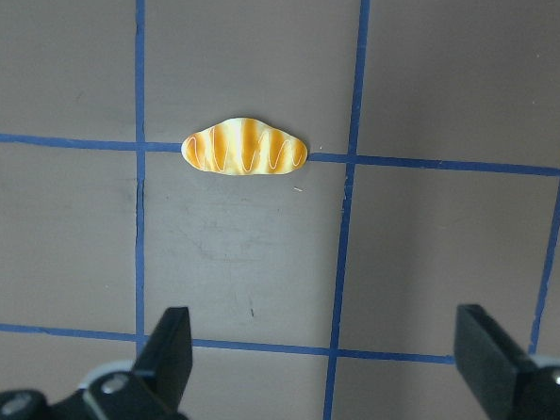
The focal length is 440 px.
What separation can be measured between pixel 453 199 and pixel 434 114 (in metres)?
0.10

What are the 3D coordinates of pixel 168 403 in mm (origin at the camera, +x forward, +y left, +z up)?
(115, 29, -50)

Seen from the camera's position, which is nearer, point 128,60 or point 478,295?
point 128,60

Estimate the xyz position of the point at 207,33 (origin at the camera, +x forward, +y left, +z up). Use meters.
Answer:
(0.481, 0.078, 0.192)

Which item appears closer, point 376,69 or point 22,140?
point 376,69

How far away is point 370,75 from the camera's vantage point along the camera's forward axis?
1.575 ft

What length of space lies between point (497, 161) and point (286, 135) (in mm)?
240

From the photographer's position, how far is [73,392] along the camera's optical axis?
57.9 centimetres

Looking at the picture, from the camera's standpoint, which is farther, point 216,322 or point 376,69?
point 216,322

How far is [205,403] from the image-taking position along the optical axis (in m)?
0.57

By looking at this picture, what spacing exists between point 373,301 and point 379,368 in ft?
0.29

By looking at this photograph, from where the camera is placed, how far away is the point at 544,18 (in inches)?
18.06

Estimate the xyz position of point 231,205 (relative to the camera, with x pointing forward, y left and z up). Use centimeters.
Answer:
(51.8, 5.7, 0.5)

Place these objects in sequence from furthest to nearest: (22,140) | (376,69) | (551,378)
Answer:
(22,140), (376,69), (551,378)

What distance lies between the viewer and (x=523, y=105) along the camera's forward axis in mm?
477

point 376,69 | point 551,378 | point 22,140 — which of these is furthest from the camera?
point 22,140

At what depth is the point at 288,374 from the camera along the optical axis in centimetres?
55.8

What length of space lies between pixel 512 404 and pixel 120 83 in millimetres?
503

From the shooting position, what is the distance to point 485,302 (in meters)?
0.53

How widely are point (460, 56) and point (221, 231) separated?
331 mm

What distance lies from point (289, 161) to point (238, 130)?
0.215 feet

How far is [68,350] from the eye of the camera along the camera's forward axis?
1.861 feet

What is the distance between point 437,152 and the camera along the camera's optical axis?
19.40 inches
